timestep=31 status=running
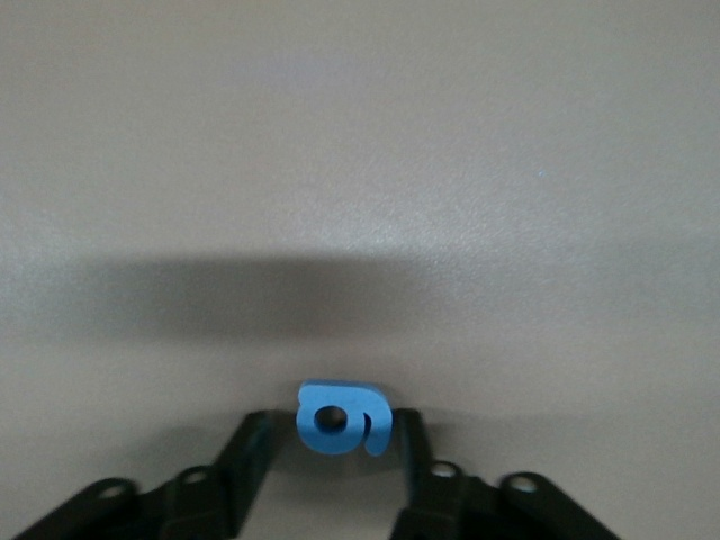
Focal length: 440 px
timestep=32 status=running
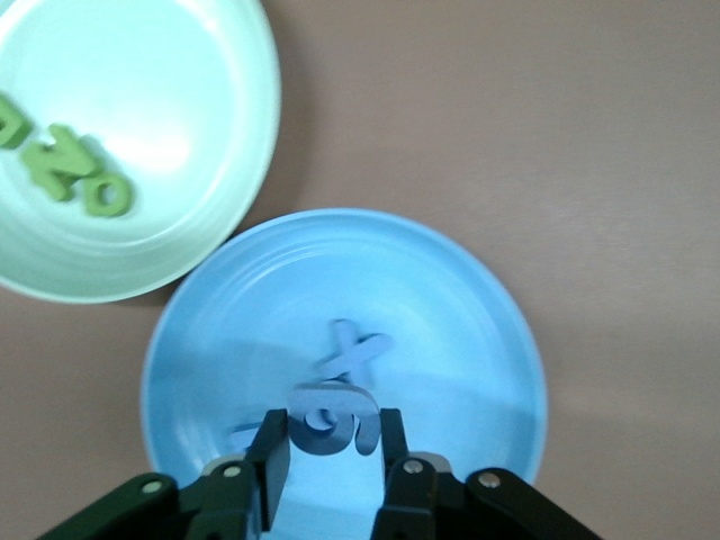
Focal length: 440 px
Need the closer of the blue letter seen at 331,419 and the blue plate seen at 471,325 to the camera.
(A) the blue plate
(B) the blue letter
(B)
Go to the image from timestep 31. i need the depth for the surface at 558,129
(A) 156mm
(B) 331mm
(A)
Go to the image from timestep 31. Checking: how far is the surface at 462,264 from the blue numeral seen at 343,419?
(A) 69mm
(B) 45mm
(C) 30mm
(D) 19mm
(A)
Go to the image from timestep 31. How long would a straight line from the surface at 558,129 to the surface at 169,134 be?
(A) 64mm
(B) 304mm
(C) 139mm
(C)
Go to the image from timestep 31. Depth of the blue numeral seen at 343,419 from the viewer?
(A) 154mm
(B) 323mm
(A)
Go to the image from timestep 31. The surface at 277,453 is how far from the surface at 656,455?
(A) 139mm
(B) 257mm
(A)
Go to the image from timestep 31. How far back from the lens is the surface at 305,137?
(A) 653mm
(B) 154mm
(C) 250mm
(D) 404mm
(B)
